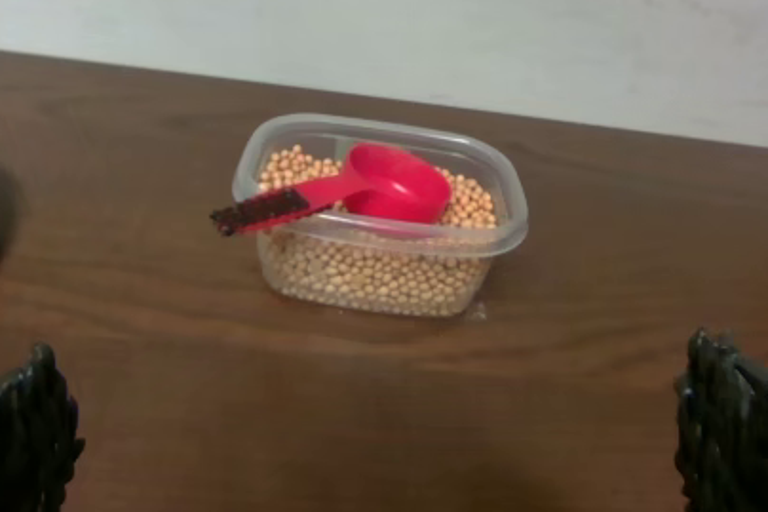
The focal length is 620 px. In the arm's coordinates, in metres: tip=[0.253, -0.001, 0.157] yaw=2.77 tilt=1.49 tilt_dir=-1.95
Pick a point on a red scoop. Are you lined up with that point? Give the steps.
Red scoop: pixel (388, 183)
Going straight down, the gripper lands: below the picture
Gap right in the picture ≈ 0.024 m
Gap up in the picture ≈ 0.247 m
Picture right, in the arm's axes = (cos(yaw), sin(yaw)) = (cos(2.77), sin(2.77)) = (-0.932, 0.363)
Picture up, in the arm's axes = (-sin(yaw), cos(yaw)) = (-0.363, -0.932)
Move = gap right * picture right + gap up * picture up = 0.024 * (-0.932, 0.363) + 0.247 * (-0.363, -0.932) = (-0.112, -0.221) m
Target = tip + move = (0.253, -0.001) + (-0.112, -0.221) = (0.141, -0.222) m
Length of the move = sqrt((-0.112)^2 + (-0.221)^2) = 0.248 m
Lined up (within 0.02 m)? 0.248 >= 0.02, so no
